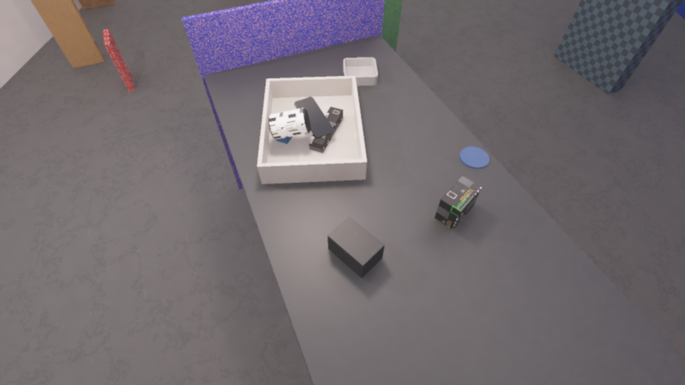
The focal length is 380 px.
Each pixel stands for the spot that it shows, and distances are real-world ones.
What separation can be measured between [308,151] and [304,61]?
0.49 meters

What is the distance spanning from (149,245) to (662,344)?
72.00 inches

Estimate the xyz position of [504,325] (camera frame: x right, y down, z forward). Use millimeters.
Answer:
(359, 296, 842)

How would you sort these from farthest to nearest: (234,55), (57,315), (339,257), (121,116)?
1. (121,116)
2. (57,315)
3. (234,55)
4. (339,257)

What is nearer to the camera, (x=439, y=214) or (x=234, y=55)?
(x=439, y=214)

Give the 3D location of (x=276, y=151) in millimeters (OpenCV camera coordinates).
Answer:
(-204, -126, 1170)

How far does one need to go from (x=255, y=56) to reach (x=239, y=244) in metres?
0.83

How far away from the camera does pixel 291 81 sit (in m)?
1.28

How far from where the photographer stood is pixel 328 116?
1.22 meters

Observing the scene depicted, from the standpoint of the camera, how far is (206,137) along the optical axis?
2.19 metres

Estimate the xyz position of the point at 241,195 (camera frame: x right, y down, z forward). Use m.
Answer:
(-0.514, 0.014, 1.926)

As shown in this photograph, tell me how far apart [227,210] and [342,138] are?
908 mm

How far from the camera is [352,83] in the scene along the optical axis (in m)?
1.30

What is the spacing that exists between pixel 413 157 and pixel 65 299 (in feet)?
5.04

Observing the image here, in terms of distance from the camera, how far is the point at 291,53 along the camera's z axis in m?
1.50

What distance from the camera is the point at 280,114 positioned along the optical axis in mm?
1099

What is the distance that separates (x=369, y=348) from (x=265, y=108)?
0.77 meters

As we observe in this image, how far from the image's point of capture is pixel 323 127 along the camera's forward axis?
45.86 inches

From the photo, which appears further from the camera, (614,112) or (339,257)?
(614,112)

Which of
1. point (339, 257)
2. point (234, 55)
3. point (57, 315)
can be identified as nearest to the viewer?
point (339, 257)

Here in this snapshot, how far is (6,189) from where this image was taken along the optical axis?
1.95 metres

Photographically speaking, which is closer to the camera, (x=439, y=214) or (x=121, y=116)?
(x=439, y=214)

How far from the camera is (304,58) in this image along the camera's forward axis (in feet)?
4.89
